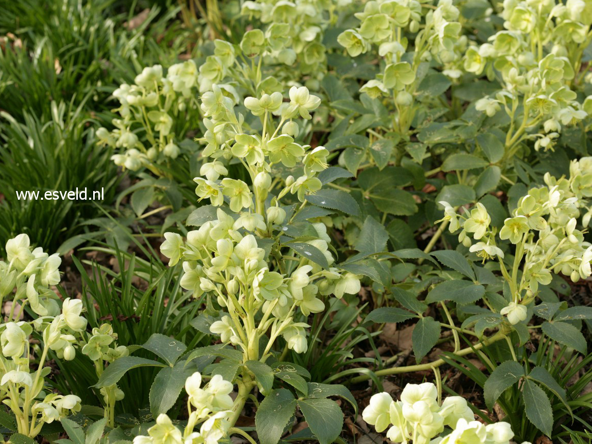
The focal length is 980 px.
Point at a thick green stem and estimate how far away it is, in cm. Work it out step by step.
Pixel: (428, 364)
Opposite edges: (351, 382), (505, 336)
Apparent span = √((505 − 351)² + (382 − 336)²) = 161 px
True span ≈ 23.2 cm
Distance = focal length × true span / apparent span = 980 × 23.2 / 161 = 141.2 cm
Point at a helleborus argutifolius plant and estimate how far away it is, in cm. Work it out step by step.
Pixel: (259, 254)
Opposite edges: (259, 96), (262, 439)
Apparent span = √((262 − 259)² + (439 − 96)²) = 343 px
True span ≈ 43.8 cm
Distance = focal length × true span / apparent span = 980 × 43.8 / 343 = 125.1 cm
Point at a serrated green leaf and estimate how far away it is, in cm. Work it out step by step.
Pixel: (122, 368)
Opposite edges: (93, 385), (163, 363)
Apparent span = √((163 − 93)² + (385 − 363)²) = 73 px
True span ≈ 9.1 cm
Distance = focal length × true span / apparent span = 980 × 9.1 / 73 = 122.2 cm
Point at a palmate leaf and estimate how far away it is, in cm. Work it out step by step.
Pixel: (537, 407)
Opposite edges: (527, 379), (549, 435)
Apparent span = √((549 − 527)² + (435 − 379)²) = 60 px
True span ≈ 7.8 cm
Distance = focal length × true span / apparent span = 980 × 7.8 / 60 = 127.4 cm
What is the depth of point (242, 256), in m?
1.180
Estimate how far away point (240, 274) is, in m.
1.176
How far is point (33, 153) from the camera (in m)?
1.899
